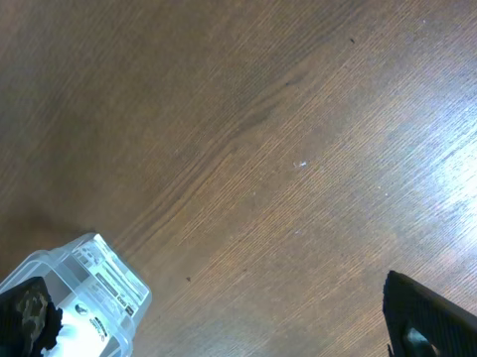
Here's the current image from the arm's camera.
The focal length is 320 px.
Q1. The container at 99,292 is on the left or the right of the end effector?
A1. I'd say left.

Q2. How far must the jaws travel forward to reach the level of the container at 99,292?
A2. I'd say 0.168 m.

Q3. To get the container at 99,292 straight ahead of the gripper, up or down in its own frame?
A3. It's down.

